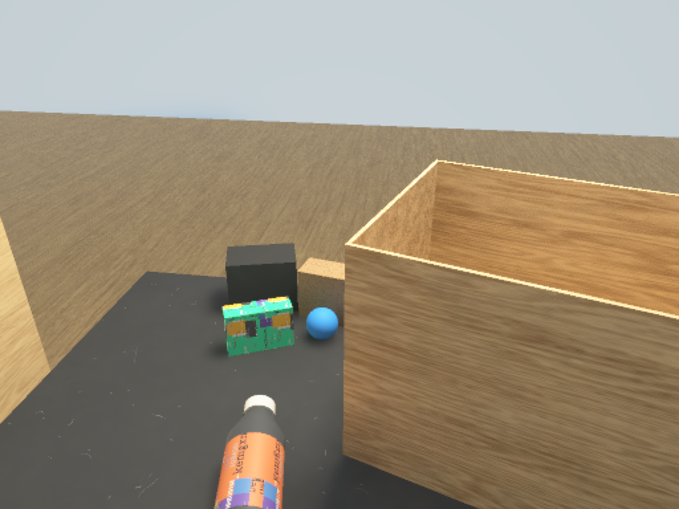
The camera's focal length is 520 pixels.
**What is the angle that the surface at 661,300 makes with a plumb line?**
0 deg

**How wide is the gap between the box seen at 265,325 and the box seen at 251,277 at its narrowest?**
49 mm

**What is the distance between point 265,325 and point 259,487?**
235 mm

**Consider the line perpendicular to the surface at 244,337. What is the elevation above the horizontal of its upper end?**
0 deg

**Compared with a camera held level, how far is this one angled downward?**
28 deg

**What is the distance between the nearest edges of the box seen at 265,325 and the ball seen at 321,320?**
18 mm

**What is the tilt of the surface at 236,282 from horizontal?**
90 deg

